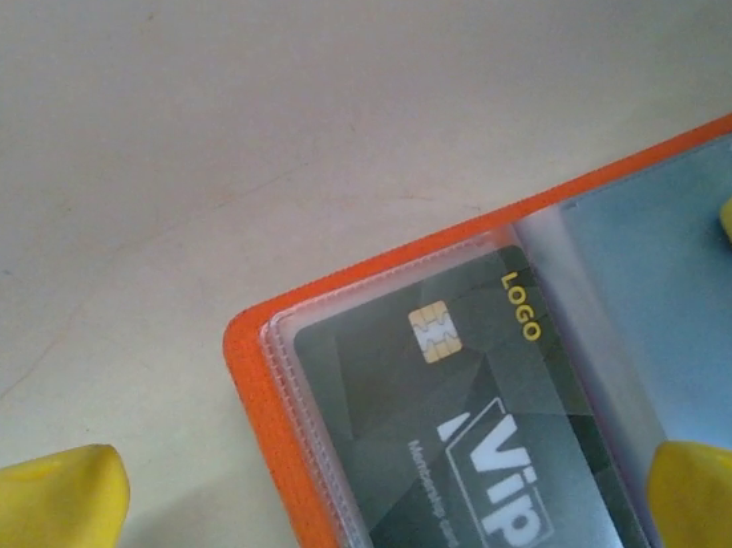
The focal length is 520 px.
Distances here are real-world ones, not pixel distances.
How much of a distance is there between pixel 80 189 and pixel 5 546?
0.09 m

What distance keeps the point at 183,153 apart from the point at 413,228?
60mm

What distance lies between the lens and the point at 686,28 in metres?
0.14

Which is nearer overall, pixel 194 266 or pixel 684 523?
pixel 684 523

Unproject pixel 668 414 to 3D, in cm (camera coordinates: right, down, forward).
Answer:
(7.0, 3.3, 11.8)

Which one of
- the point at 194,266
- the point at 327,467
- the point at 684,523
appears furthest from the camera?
the point at 194,266

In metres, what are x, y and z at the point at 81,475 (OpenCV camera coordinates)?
(-0.045, 0.032, 0.083)

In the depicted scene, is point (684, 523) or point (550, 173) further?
point (550, 173)

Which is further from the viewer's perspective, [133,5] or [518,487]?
[133,5]

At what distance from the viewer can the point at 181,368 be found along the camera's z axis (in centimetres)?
12.5

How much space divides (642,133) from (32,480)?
0.492 feet

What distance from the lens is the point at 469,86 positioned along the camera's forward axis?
13.3cm

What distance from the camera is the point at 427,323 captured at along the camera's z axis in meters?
0.11

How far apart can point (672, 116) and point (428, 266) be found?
80 millimetres

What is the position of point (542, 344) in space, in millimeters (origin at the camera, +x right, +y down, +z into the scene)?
(38, 15, 113)

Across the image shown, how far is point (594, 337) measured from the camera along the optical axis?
119 millimetres

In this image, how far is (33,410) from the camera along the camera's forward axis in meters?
0.12

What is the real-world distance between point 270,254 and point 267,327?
0.03m

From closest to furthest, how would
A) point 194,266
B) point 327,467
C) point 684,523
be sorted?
point 684,523 → point 327,467 → point 194,266

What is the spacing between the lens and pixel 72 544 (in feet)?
0.26

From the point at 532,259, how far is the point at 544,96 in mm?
46

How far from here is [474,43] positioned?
135mm

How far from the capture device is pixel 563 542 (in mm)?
107
